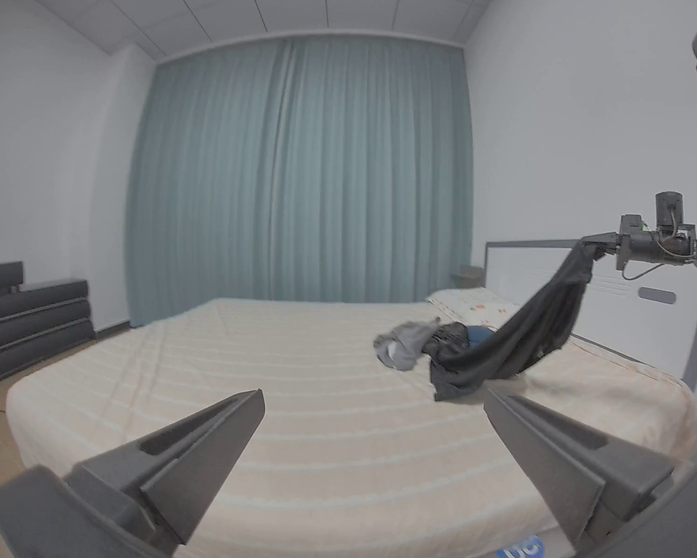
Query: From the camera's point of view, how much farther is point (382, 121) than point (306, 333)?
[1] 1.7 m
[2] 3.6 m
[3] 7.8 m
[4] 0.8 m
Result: 4
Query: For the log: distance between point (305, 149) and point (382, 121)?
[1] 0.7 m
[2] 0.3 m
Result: 1
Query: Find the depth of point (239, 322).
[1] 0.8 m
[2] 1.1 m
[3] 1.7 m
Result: 2
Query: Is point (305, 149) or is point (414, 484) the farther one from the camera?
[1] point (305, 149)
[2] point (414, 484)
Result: 1
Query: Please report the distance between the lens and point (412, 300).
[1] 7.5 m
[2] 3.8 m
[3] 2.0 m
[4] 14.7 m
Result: 3
